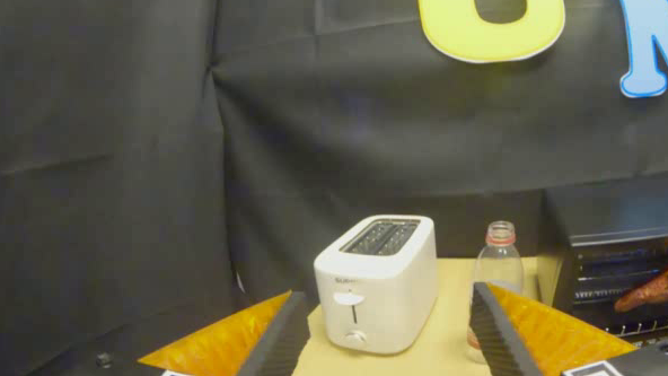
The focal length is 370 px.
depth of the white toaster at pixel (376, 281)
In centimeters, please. The camera is 45.5 cm from the white toaster at pixel (376, 281).
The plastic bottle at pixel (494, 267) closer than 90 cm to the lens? Yes
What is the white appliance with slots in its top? A toaster
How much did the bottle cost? Can't tell from the photo
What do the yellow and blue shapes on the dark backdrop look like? Large letters
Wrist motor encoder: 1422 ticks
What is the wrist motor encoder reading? The wrist motor encoder reads 1422 ticks.
